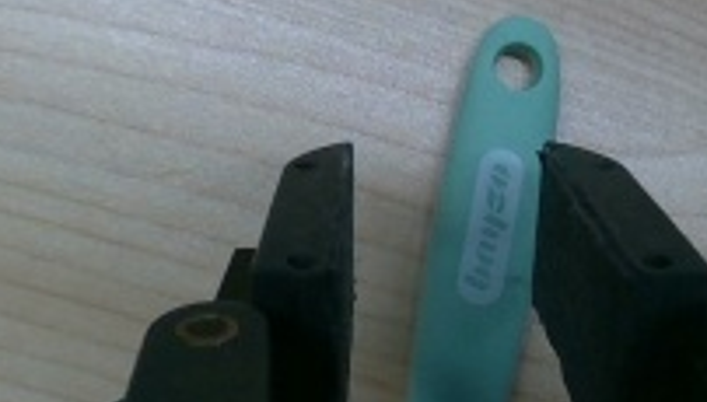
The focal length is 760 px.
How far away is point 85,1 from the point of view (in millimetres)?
130

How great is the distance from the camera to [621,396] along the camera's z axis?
0.076m

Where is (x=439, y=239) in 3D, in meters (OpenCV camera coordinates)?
(0.014, 0.006, 0.124)

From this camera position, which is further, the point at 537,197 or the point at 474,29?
the point at 474,29

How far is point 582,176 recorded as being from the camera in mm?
90

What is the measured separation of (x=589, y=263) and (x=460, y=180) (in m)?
0.041

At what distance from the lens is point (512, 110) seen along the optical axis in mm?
124

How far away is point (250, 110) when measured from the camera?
12.9cm

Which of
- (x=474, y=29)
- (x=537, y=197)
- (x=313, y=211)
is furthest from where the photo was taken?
(x=474, y=29)

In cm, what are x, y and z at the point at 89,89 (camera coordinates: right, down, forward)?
(-4.5, -1.9, 13.0)

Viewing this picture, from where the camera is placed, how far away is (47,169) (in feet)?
0.429

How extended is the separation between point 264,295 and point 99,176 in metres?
0.068

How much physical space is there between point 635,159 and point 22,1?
10.8cm

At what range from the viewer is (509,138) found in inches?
4.72

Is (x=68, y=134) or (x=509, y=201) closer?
(x=509, y=201)

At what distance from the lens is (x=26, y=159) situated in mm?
131

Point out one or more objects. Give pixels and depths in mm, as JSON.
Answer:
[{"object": "green handle", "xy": [481, 330], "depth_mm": 124}]
